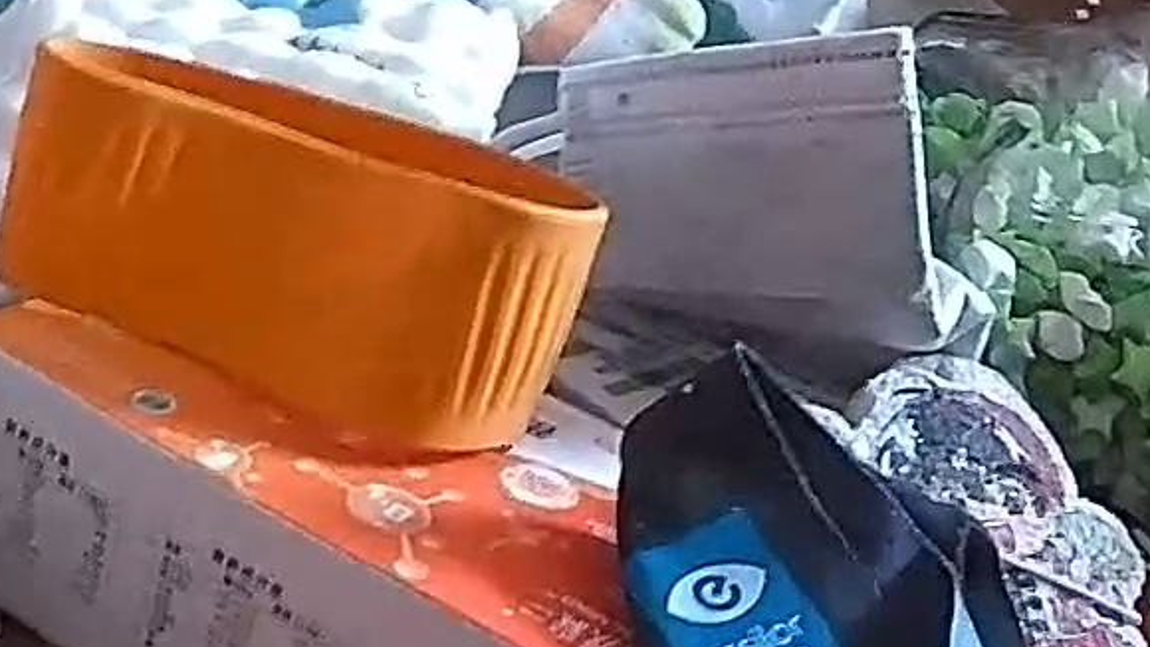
A vertical line starts at the photo's centre and slides sideways. To reach a side edge without ever crossing the orange cup, which way should it slide, left or right?
A: left
B: right
Answer: B
In a left-right mirrored copy of this photo, which side shows the orange cup, right or left?
A: left
B: right
Answer: B
